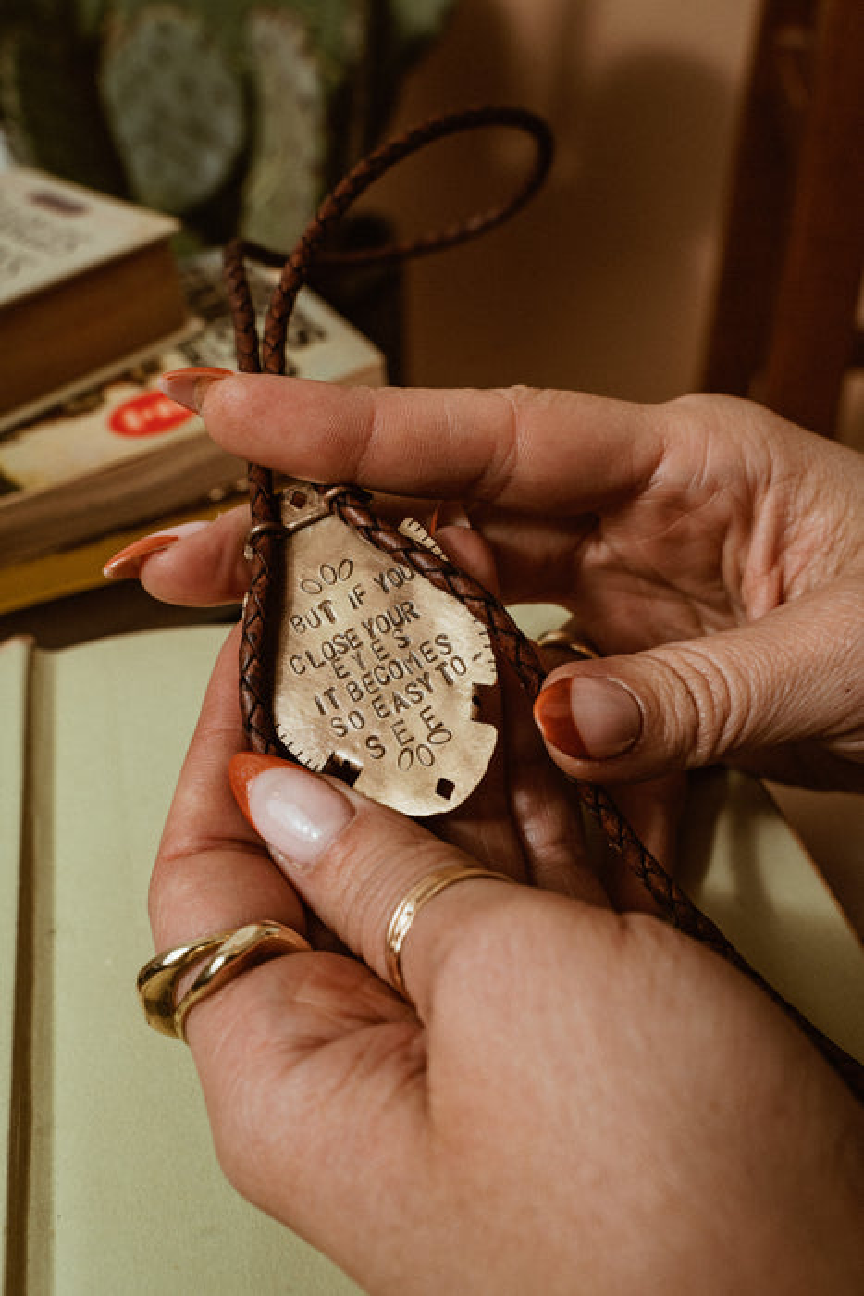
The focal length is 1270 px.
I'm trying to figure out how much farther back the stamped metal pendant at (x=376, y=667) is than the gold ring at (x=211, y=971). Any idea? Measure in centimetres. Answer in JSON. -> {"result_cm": 3.9}
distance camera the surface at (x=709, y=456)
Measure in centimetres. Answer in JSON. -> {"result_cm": 27.6}
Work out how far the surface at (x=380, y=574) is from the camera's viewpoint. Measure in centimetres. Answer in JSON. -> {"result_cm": 24.7}
